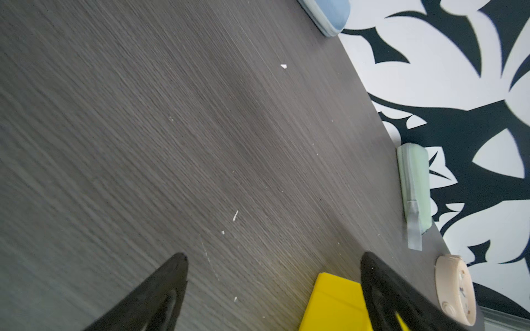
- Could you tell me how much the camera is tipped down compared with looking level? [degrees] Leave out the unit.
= 54
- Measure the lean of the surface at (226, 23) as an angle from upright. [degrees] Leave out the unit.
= 90
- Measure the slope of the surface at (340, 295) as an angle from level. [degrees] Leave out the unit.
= 86
